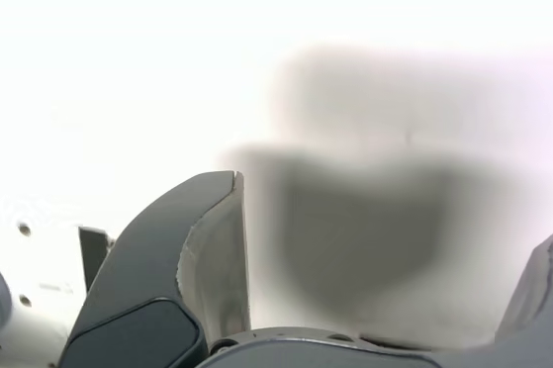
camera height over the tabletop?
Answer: 0.196 m
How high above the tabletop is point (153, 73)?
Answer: 0.000 m
